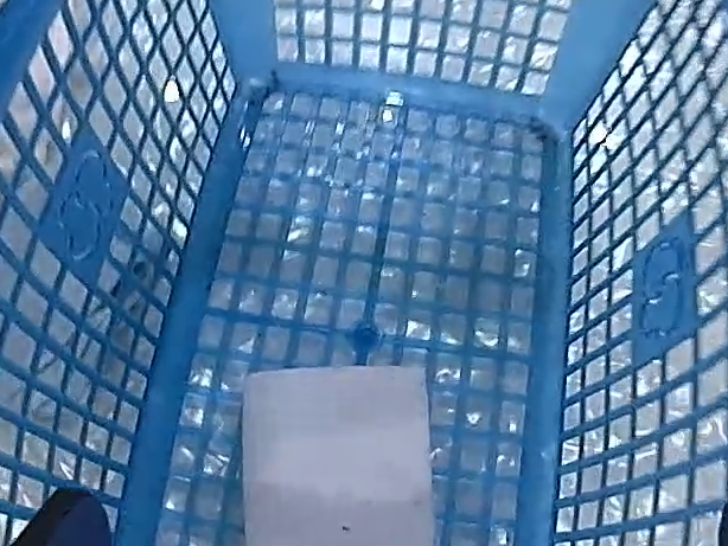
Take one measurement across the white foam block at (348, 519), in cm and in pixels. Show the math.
True size ~ 6.6 cm
Edge pixels: (243, 526), (434, 515)
Size in the image = sqrt((434 - 243)**2 + (526 - 515)**2) = 191 px
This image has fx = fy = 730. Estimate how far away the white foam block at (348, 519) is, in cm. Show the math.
Distance from the camera = focal length * true size / size in the image = 730 * 6.6 / 191 = 25.2 cm
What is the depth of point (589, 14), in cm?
25.9
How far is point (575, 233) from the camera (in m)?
0.276
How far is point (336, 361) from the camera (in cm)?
26.5
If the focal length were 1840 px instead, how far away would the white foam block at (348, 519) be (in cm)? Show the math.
Distance from the camera = focal length * true size / size in the image = 1840 * 6.6 / 191 = 63.6 cm
